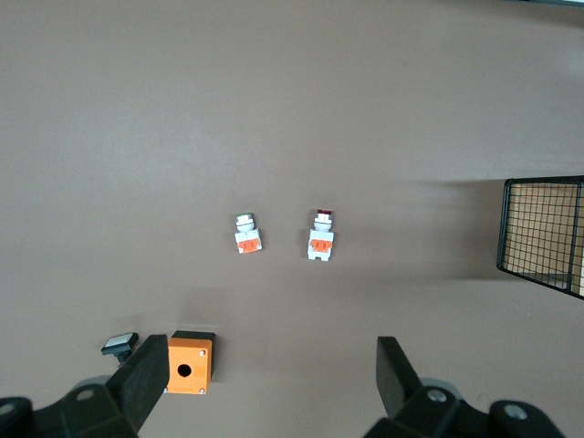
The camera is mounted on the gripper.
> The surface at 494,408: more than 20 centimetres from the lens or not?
no
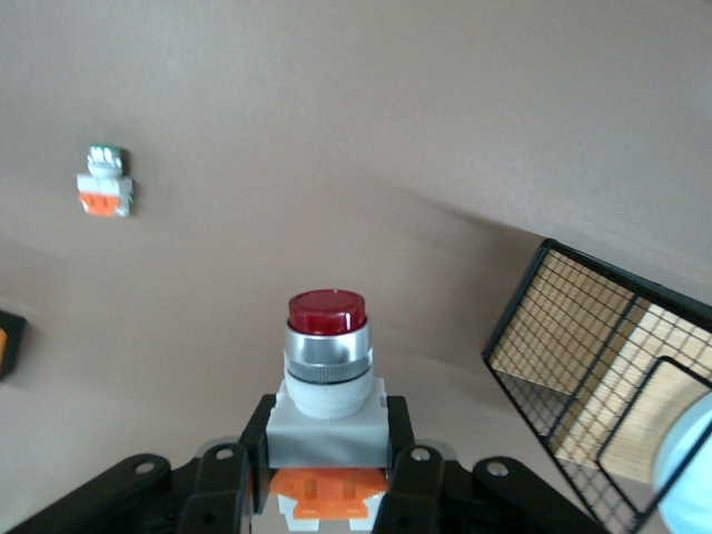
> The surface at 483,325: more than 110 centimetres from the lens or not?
no
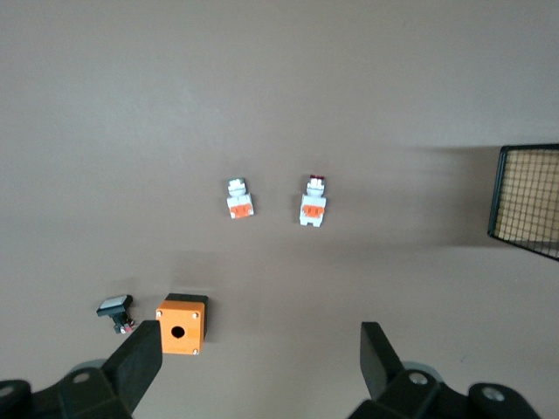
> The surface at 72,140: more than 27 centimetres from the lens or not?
yes
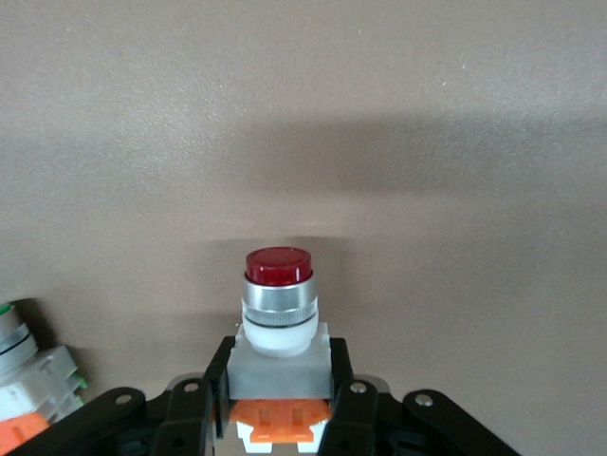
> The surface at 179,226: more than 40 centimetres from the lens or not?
no
